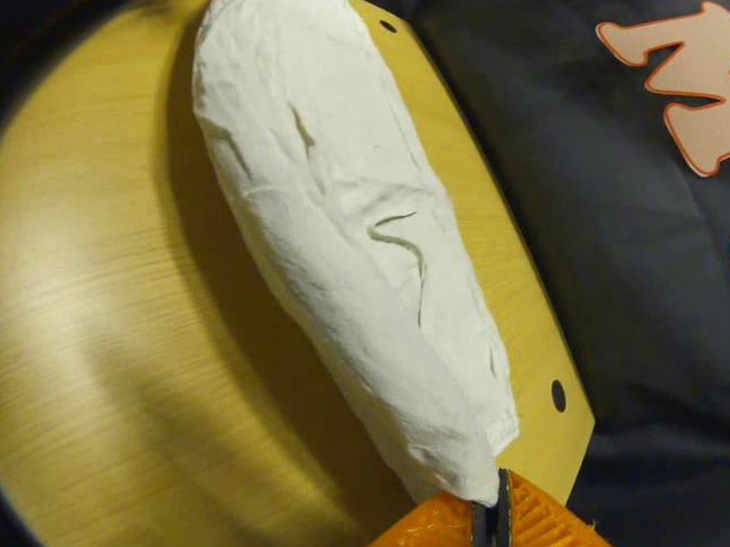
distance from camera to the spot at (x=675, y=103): 36.0 centimeters
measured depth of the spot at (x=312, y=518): 16.0 centimeters
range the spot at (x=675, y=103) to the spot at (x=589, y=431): 71.7 centimeters
